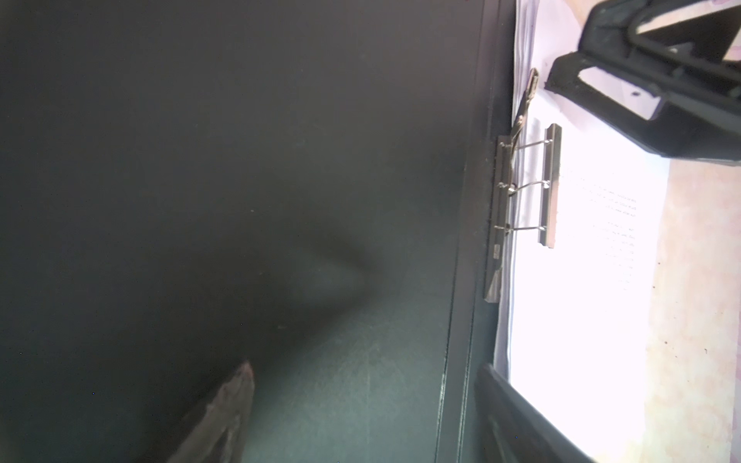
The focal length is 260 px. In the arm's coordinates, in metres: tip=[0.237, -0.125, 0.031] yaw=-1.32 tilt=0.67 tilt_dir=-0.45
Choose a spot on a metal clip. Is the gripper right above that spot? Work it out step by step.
Metal clip: pixel (547, 184)
Spot straight below the gripper: (336, 356)
Offset right in the image ≈ 0.124 m
Offset up in the image ≈ 0.078 m
Image right, in the arm's axes = (cos(yaw), sin(yaw)) = (cos(-1.32), sin(-1.32)) = (0.248, -0.969)
Image up, in the arm's axes = (-sin(yaw), cos(yaw)) = (0.969, 0.248)
Move = offset right * image right + offset up * image up = 0.124 * (0.248, -0.969) + 0.078 * (0.969, 0.248) = (0.106, -0.101) m
New position = tip + move = (0.237, -0.125) + (0.106, -0.101) = (0.343, -0.226) m
Distance to move = sqrt(0.106^2 + (-0.101)^2) = 0.146 m
Lined up (within 0.02 m)? 0.146 >= 0.02, so no
